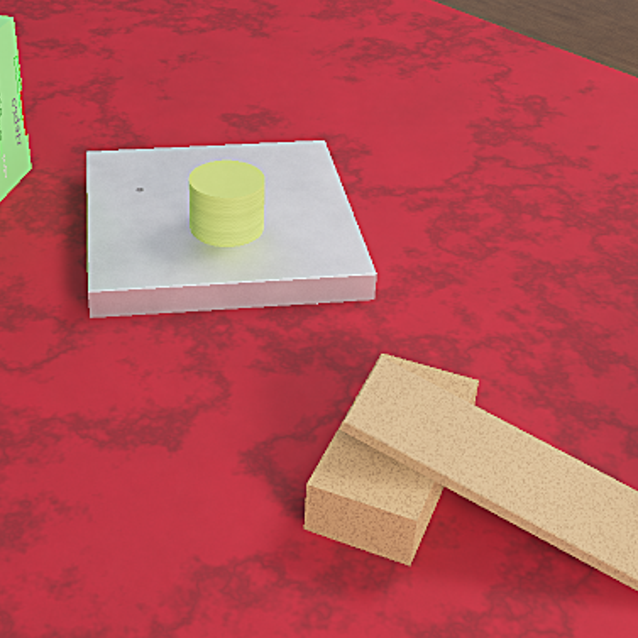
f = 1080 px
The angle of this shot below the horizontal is 37 degrees.
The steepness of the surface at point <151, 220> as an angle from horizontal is 0 degrees.
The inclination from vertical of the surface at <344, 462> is 90 degrees.
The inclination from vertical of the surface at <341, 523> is 0 degrees.
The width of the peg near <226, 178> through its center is 4 cm.
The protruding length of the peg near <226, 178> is 3 cm.
